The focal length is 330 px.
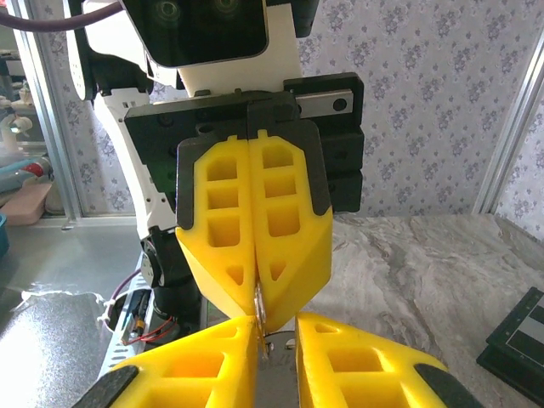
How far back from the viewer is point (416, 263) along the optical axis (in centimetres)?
64.2

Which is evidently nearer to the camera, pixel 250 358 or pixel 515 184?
pixel 250 358

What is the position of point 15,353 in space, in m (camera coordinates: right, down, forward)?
(-0.334, 0.193, 0.427)

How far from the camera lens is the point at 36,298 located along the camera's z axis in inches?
20.15

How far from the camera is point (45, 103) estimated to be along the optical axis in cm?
62.2

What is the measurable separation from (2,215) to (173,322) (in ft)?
1.33

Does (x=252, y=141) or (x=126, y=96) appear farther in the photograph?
(x=126, y=96)

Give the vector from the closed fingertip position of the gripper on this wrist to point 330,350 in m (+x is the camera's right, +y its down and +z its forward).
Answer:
(0.011, -0.004, -0.023)

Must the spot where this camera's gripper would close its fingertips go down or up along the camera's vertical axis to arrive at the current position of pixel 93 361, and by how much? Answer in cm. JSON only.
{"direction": "down", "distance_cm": 16.7}

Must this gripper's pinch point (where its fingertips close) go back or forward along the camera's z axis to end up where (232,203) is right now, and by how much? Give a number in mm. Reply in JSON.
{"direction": "forward", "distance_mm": 19}

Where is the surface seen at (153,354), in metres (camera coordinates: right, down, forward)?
(-0.025, 0.032, 0.069)

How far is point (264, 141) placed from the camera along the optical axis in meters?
0.12

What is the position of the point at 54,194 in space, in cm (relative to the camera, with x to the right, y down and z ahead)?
(-49.7, -2.3, 74.9)

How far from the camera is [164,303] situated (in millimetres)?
466

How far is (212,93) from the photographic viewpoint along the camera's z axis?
0.15 m

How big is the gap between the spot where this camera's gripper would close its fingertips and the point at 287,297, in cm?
1.0

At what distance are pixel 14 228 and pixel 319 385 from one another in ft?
2.72

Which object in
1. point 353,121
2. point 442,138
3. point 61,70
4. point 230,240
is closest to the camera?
point 230,240

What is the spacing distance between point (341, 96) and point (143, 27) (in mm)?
82

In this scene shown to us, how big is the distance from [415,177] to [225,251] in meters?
0.82

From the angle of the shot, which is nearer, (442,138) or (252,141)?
(252,141)

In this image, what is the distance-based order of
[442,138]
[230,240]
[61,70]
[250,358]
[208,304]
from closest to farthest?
[250,358]
[230,240]
[208,304]
[61,70]
[442,138]

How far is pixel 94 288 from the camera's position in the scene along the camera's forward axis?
53.7cm

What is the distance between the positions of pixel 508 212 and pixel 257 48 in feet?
3.09

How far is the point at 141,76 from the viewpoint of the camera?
1.423ft

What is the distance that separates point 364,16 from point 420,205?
483mm

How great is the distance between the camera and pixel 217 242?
4.28 inches
